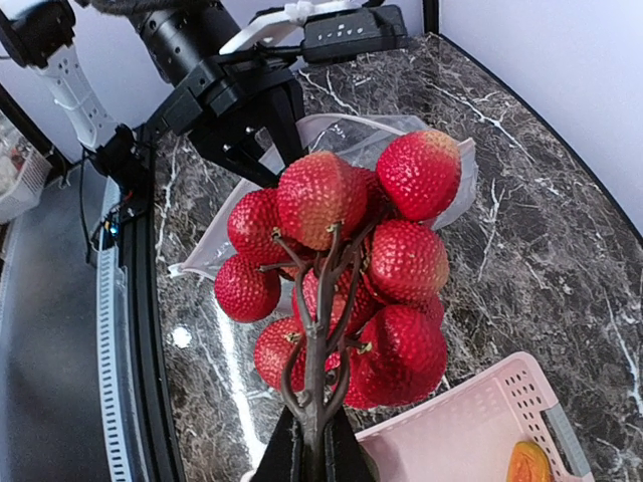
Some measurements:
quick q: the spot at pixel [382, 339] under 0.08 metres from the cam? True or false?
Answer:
False
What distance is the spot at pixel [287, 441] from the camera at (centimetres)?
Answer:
Roughly 7.1 centimetres
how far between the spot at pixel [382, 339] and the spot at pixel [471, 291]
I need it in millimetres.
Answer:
Roughly 319 millimetres
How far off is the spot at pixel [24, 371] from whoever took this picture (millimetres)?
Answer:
Roughly 457 millimetres
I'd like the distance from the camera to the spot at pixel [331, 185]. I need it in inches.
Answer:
Roughly 4.9 inches
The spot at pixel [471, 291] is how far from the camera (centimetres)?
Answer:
Roughly 38.6 centimetres
